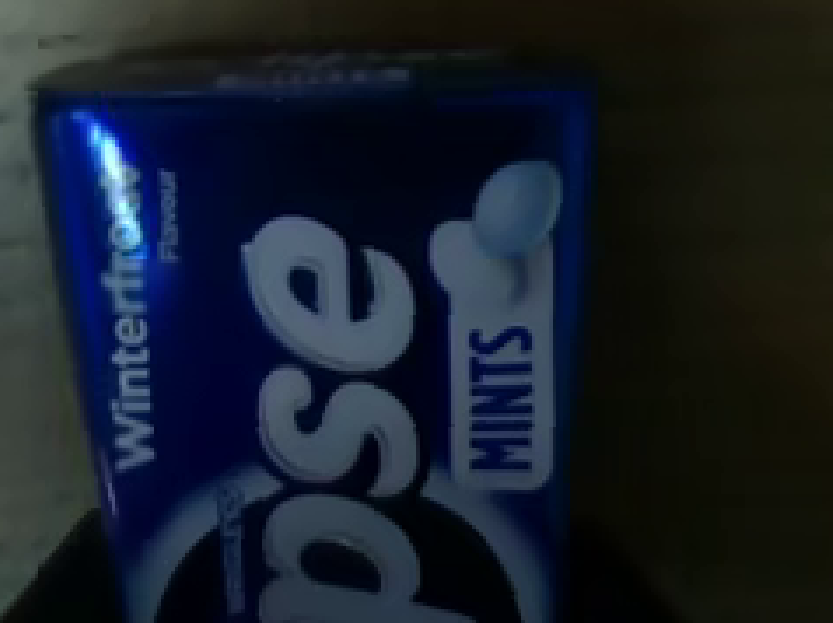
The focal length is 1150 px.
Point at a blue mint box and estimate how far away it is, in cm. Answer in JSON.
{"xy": [323, 411], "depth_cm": 7.4}
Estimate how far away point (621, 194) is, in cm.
9.8
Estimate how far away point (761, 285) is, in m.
0.10
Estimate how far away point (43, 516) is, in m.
0.10
